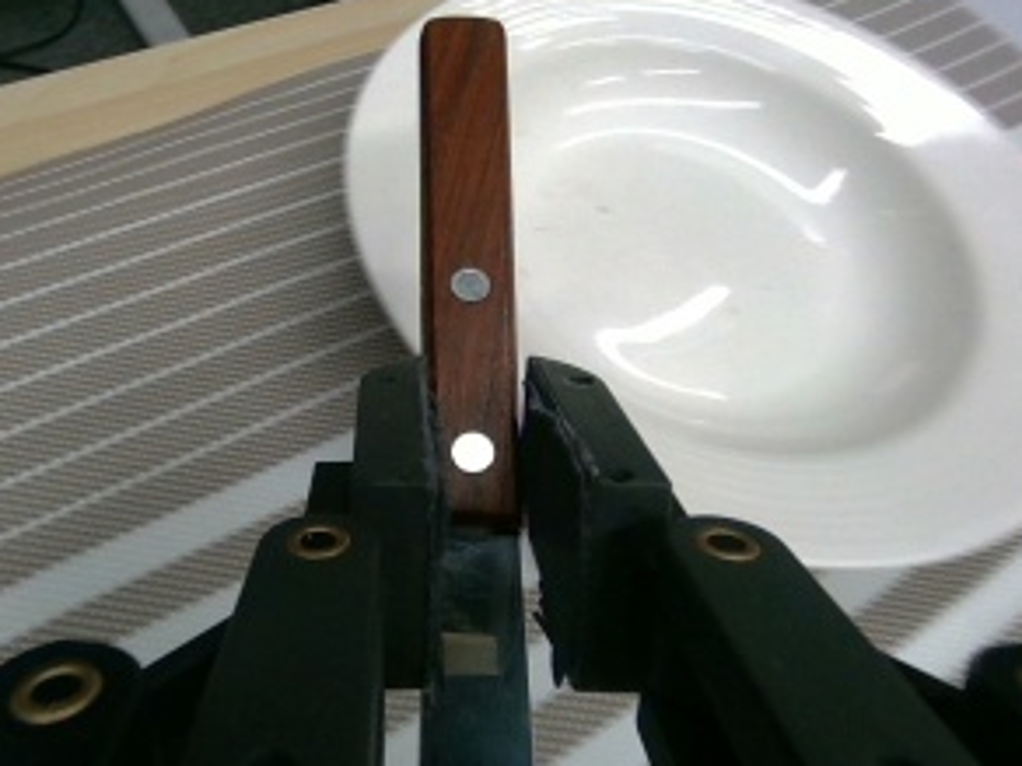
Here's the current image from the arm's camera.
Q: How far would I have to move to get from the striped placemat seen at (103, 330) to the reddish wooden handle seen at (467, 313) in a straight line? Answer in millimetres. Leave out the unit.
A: 137
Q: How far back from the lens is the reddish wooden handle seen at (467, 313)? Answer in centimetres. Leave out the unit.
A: 10.1
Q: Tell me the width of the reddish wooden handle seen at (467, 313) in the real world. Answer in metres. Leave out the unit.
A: 0.012
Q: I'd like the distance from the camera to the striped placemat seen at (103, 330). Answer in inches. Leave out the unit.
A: 8.0
